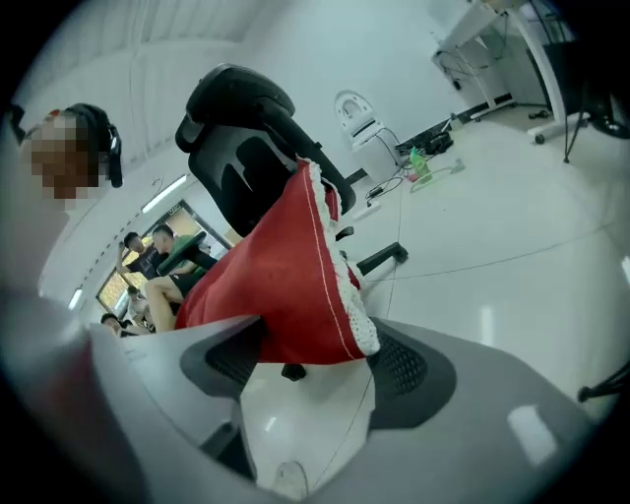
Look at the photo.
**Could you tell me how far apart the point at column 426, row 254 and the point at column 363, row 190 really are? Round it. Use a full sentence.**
From the point at column 426, row 254 to the point at column 363, row 190 it is 122 centimetres.

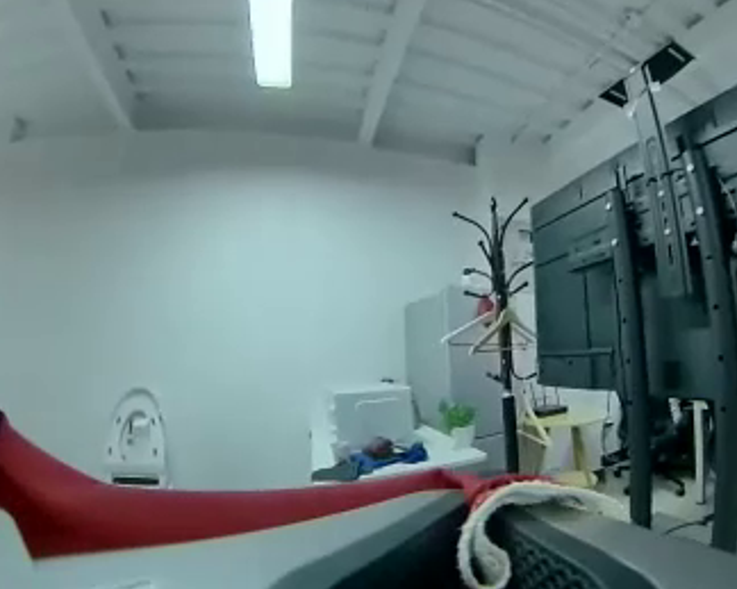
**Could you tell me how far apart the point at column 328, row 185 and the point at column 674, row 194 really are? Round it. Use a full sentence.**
From the point at column 328, row 185 to the point at column 674, row 194 it is 221 centimetres.

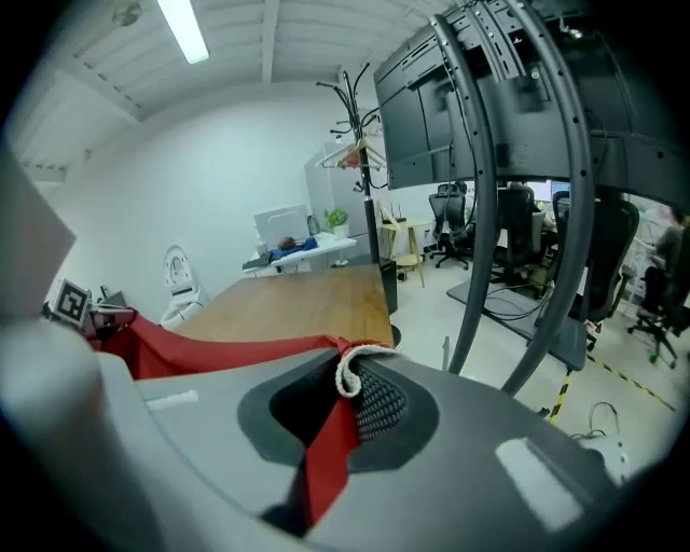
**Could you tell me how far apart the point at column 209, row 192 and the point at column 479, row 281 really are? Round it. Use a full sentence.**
From the point at column 209, row 192 to the point at column 479, row 281 it is 223 centimetres.

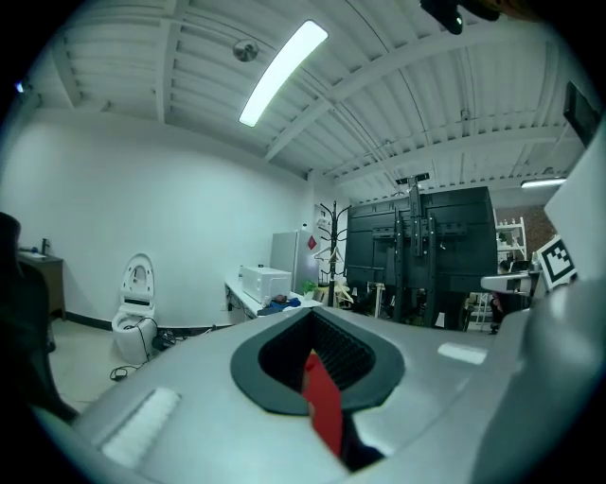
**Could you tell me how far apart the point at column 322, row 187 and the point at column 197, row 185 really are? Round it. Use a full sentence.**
From the point at column 322, row 187 to the point at column 197, row 185 it is 216 centimetres.

